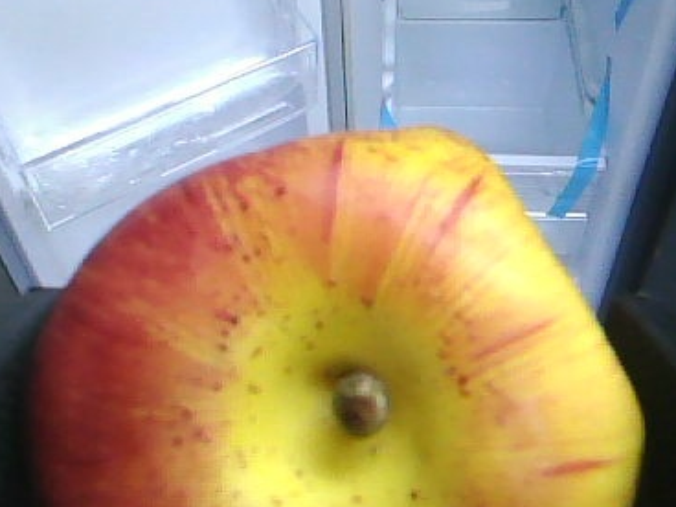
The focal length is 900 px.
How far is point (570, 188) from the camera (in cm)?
122.6
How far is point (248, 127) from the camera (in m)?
0.831
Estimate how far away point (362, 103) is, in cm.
106.5
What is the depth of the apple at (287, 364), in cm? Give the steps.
Actual span ~ 6.2 cm
Edges: (35, 364), (618, 364)
Apparent span = 618 - 35 = 583 px
Distance = focal length * actual span / apparent span = 900 * 6.2 / 583 = 9.6 cm
